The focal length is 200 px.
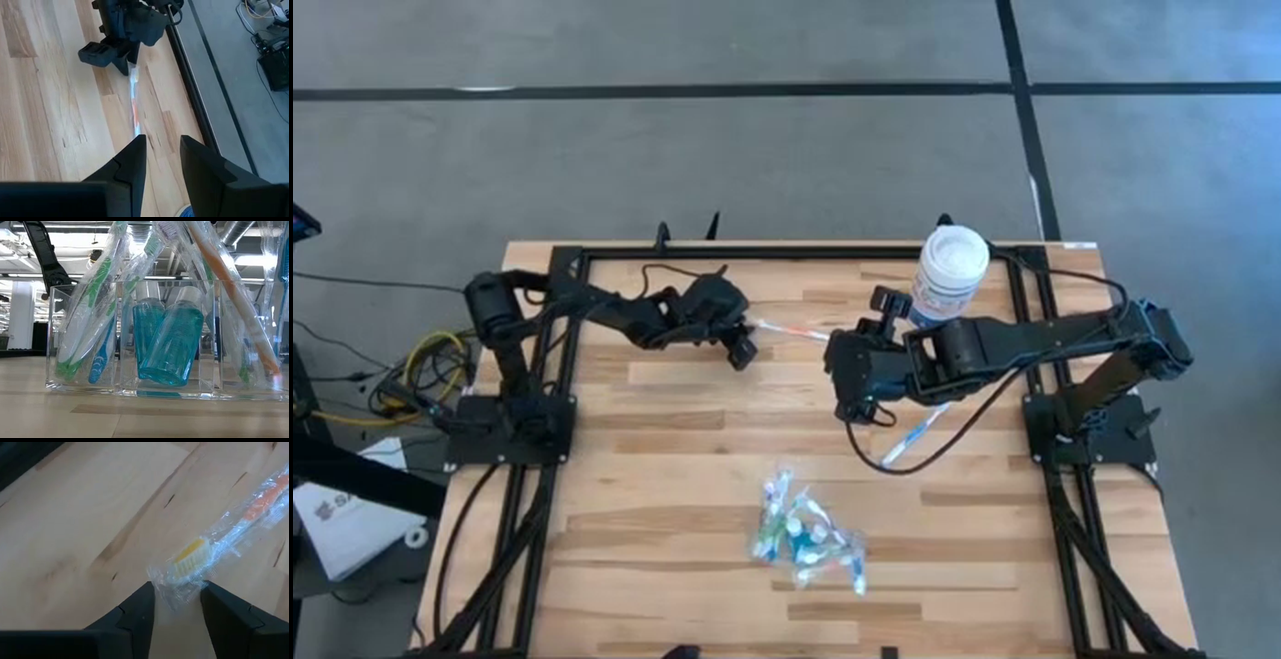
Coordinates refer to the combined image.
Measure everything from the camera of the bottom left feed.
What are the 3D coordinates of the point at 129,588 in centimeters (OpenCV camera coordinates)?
(-0.8, 2.1, 10.7)

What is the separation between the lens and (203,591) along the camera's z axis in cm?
9.8

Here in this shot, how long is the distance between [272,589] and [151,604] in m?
0.068

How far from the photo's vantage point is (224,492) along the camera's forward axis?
0.128m

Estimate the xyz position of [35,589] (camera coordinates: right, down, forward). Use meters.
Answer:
(-0.059, 0.021, 0.111)

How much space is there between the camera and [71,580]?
0.112 m

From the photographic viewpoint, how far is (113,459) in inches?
5.78

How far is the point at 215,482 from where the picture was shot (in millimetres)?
132

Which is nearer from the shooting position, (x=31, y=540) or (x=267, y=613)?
(x=267, y=613)

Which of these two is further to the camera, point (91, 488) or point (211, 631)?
point (91, 488)

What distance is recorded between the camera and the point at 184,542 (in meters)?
0.115

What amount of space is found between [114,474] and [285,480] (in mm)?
121

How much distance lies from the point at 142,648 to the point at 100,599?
4.4 cm

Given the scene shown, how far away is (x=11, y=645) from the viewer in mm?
37

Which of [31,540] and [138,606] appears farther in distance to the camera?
[31,540]

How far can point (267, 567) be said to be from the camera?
10.5 centimetres

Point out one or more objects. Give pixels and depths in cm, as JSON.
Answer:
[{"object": "wrapped orange-and-white toothbrush", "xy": [251, 508], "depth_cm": 12.1}]

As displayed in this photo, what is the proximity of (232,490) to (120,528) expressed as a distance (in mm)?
80
